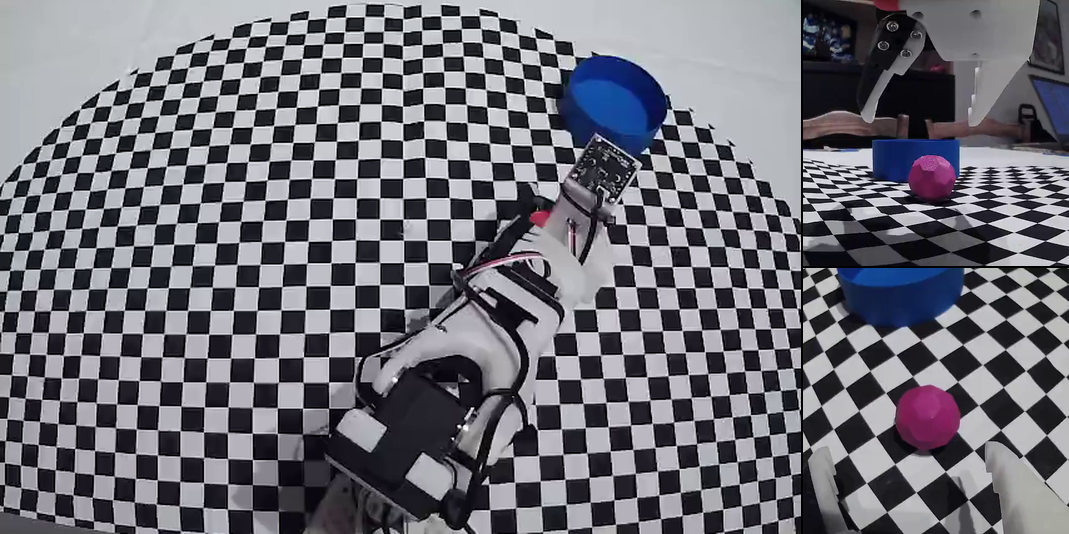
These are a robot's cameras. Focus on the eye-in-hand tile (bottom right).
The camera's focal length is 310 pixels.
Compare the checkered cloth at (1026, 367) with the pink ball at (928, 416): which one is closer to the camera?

pink ball

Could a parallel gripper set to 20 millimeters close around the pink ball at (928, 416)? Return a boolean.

false

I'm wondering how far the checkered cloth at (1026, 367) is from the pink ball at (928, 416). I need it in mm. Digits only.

83

